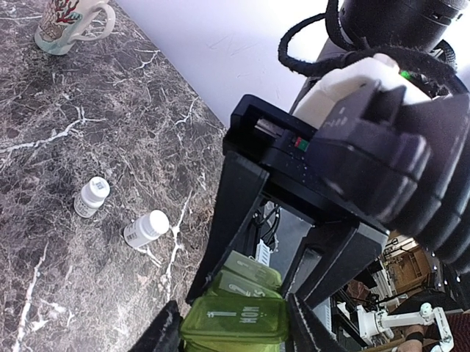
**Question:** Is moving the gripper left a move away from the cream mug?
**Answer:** Nope.

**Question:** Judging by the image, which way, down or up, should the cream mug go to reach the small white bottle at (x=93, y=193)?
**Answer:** Down.

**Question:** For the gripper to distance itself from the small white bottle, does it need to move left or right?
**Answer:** Right.

